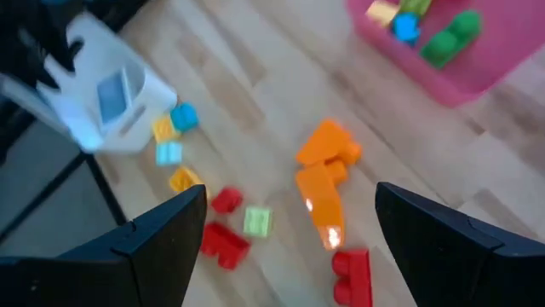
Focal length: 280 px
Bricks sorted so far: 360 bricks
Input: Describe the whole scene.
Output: Colourful toy bricks in orange, red, yellow, blue and pale green are scattered on a light wood-look surface. A pink container with more bricks in it is at the top right, and a white container is at the top left. Two black gripper fingers reach in from the bottom of the view.
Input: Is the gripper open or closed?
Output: Open
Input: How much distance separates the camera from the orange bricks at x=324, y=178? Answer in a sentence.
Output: Seen from the camera, the orange bricks at x=324, y=178 lies at a depth of 32.1 centimeters.
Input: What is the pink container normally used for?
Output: Holding or storing things
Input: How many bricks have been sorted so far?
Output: 360 bricks
